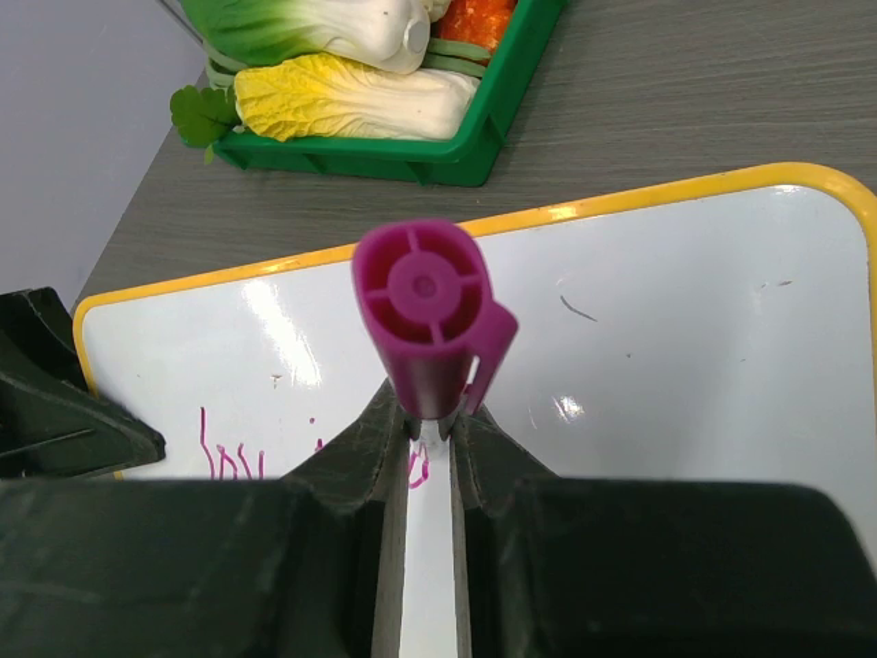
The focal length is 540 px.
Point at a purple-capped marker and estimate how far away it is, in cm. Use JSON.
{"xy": [430, 311], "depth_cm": 4.9}
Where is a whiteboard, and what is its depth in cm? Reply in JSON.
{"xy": [692, 346], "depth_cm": 15.3}
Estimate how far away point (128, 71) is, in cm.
72.0
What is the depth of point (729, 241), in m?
0.143
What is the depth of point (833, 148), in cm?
31.2
